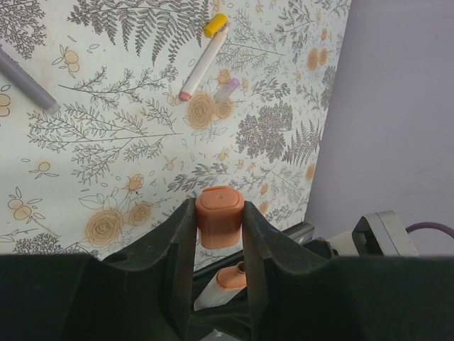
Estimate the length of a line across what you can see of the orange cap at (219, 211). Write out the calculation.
Physical size ≈ 3.4 cm
Edge pixels: (219, 186), (219, 248)
Size in pixels = 248 − 186 = 62 px
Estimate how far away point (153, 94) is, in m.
0.290
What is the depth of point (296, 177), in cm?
57.7
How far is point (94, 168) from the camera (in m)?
0.265
